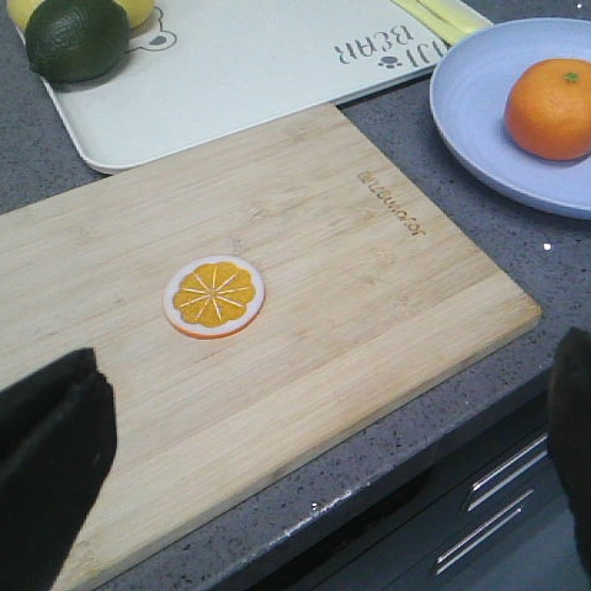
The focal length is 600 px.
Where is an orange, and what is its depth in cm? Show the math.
Position in the image: (559, 113)
Endpoints: (559, 59), (559, 159)
Span in the image = 159 - 59 = 100 px
Physical span ≈ 6.8 cm
Depth = focal length × physical span / span in the image = 600 × 6.8 / 100 = 40.8 cm
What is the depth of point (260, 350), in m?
0.328
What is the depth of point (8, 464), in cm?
7.1
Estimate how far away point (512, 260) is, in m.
0.388
